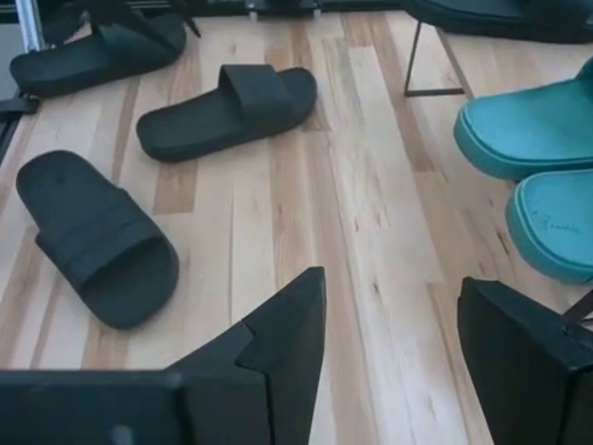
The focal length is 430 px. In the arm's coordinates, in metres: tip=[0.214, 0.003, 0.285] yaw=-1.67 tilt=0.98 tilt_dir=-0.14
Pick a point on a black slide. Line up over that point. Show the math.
Black slide: pixel (109, 250)
Spot straight below the gripper: (338, 443)
Gap right in the image ≈ -0.218 m
Gap up in the image ≈ 0.148 m
Image right, in the arm's axes = (cos(yaw), sin(yaw)) = (cos(-1.67), sin(-1.67)) = (-0.099, -0.995)
Image up, in the arm's axes = (-sin(yaw), cos(yaw)) = (0.995, -0.099)
Move = gap right × image right + gap up × image up = -0.218 × (-0.099, -0.995) + 0.148 × (0.995, -0.099) = (0.169, 0.202) m
New position = tip + move = (0.214, 0.003) + (0.169, 0.202) = (0.383, 0.205) m
Distance to move = √(0.169² + 0.202²) = 0.263 m
Already lined up (within 0.02 m)? 0.263 ≥ 0.02, so no
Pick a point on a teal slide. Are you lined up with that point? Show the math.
Teal slide: pixel (592, 121)
Spot straight below the gripper: (338, 443)
Gap right in the image ≈ 0.198 m
Gap up in the image ≈ 0.219 m
Image right, in the arm's axes = (cos(yaw), sin(yaw)) = (cos(-1.67), sin(-1.67)) = (-0.099, -0.995)
Image up, in the arm's axes = (-sin(yaw), cos(yaw)) = (0.995, -0.099)
Move = gap right × image right + gap up × image up = 0.198 × (-0.099, -0.995) + 0.219 × (0.995, -0.099) = (0.198, -0.219) m
New position = tip + move = (0.214, 0.003) + (0.198, -0.219) = (0.412, -0.216) m
Distance to move = √(0.198² + (-0.219)²) = 0.295 m
Lined up (within 0.02 m)? 0.295 ≥ 0.02, so no
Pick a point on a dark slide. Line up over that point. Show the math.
Dark slide: pixel (527, 3)
Spot straight below the gripper: (338, 443)
Gap right in the image ≈ 0.177 m
Gap up in the image ≈ 0.379 m
Image right, in the arm's axes = (cos(yaw), sin(yaw)) = (cos(-1.67), sin(-1.67)) = (-0.099, -0.995)
Image up, in the arm's axes = (-sin(yaw), cos(yaw)) = (0.995, -0.099)
Move = gap right × image right + gap up × image up = 0.177 × (-0.099, -0.995) + 0.379 × (0.995, -0.099) = (0.360, -0.214) m
New position = tip + move = (0.214, 0.003) + (0.360, -0.214) = (0.574, -0.211) m
Distance to move = √(0.360² + (-0.214)²) = 0.419 m
Already lined up (within 0.02 m)? 0.419 ≥ 0.02, so no
